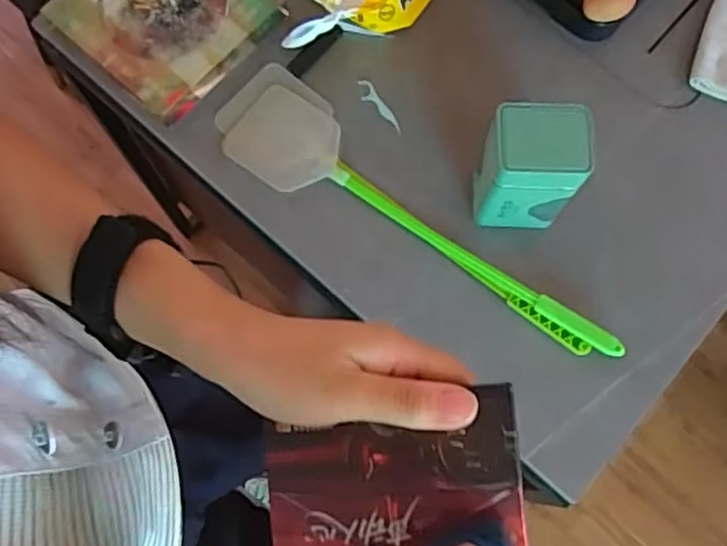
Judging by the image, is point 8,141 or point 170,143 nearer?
point 8,141

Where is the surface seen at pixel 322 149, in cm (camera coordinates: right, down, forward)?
(-4.6, -14.0, 78.3)

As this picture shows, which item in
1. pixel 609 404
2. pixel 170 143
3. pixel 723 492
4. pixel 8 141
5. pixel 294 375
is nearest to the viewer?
pixel 294 375

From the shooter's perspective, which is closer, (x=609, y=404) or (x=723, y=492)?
(x=609, y=404)

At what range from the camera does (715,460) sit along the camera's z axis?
151.8 cm

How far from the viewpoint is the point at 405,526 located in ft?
1.01

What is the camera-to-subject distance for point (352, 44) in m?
0.83

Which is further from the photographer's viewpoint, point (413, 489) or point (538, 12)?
point (538, 12)

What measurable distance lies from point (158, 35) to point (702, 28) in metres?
0.65

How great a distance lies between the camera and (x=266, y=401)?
0.991 ft

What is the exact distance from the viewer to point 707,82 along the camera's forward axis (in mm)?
804

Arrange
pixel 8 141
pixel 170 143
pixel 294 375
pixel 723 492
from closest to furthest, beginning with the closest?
pixel 294 375 < pixel 8 141 < pixel 170 143 < pixel 723 492

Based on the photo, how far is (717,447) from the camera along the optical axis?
1.52 metres

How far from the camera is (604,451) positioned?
0.69 metres

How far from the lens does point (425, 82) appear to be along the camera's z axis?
826 millimetres

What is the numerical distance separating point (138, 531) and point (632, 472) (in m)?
1.38

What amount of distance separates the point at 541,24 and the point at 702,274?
35.1 cm

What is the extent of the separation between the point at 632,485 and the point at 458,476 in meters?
1.39

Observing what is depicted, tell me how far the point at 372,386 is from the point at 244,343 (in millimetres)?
58

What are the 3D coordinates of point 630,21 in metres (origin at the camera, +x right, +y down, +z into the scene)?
(0.319, -0.301, 0.826)

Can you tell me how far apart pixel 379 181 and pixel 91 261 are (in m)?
0.48

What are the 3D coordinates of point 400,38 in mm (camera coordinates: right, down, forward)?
(45, -284, 835)

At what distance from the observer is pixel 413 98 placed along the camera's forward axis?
0.82 metres
